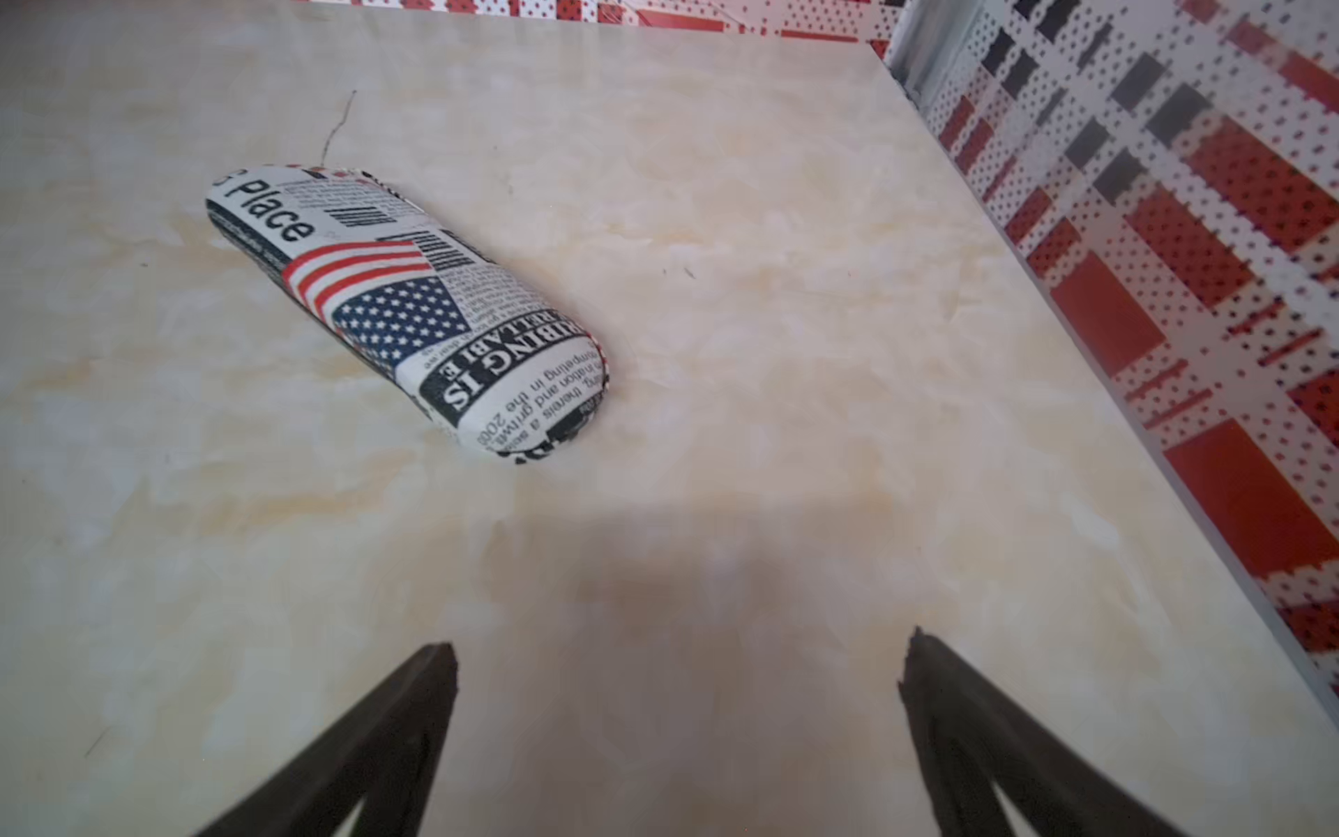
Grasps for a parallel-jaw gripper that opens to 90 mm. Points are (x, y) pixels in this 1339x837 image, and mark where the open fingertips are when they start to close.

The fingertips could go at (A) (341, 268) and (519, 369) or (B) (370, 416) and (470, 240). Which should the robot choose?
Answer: B

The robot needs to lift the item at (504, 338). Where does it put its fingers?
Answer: [[319, 381], [501, 257]]

